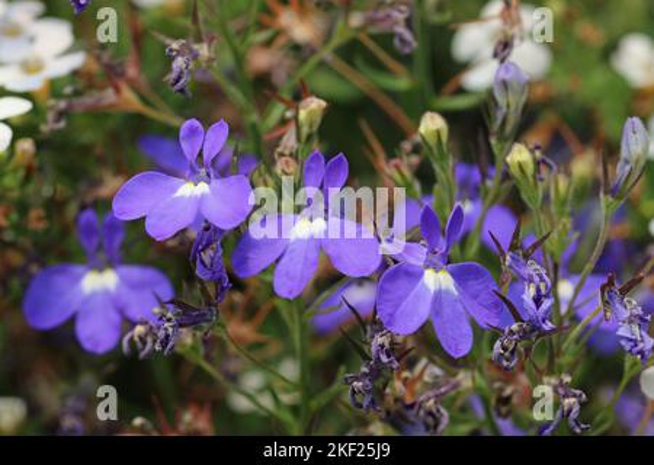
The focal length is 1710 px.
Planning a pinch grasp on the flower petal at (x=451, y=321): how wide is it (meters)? Around 0.004 meters, I'd say.
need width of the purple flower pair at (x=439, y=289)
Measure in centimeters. Looks like 1.5 centimeters.
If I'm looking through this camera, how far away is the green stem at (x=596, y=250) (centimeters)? 22.7 centimeters.
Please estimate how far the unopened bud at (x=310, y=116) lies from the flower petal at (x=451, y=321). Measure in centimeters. Somewhere around 3.4 centimeters.
